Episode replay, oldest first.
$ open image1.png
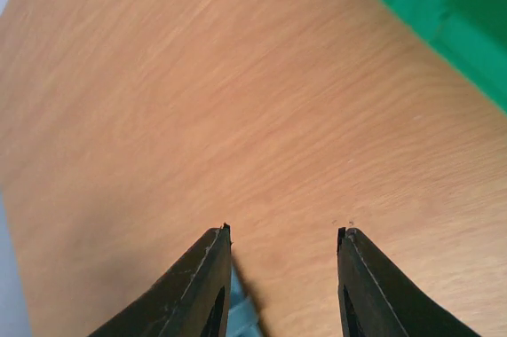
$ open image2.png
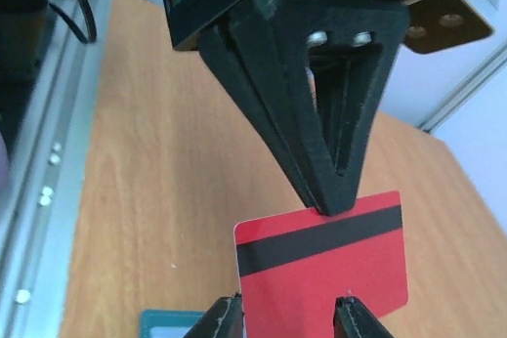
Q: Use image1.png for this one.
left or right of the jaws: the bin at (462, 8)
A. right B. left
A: A. right
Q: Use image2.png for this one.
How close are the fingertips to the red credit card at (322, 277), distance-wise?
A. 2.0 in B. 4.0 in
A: A. 2.0 in
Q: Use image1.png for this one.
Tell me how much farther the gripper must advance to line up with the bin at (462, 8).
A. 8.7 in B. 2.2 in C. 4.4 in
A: C. 4.4 in
